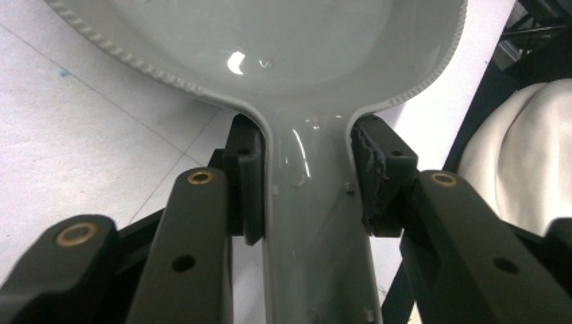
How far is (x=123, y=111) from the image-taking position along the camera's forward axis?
0.109 metres

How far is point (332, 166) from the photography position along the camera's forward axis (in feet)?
0.299

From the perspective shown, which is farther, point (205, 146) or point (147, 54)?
point (205, 146)

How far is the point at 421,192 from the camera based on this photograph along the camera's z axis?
0.245 feet

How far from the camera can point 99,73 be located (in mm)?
109

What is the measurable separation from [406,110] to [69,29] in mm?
152

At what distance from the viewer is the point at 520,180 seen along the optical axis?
0.765 feet

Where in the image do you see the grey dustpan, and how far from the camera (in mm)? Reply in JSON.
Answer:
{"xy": [297, 61], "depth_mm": 125}

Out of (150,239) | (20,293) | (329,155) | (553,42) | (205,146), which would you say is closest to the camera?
(20,293)

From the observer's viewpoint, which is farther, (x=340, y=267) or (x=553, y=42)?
(x=553, y=42)

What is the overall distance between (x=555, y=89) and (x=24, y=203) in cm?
38.5

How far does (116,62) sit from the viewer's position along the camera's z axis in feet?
0.364

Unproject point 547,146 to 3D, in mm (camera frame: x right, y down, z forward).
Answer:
(213, -13, 238)

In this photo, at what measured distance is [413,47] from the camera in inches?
4.84

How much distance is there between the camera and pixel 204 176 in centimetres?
7.9

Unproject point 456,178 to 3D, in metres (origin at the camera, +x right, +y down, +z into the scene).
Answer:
(0.046, 0.004, 0.079)

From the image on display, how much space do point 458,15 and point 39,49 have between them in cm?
15.9
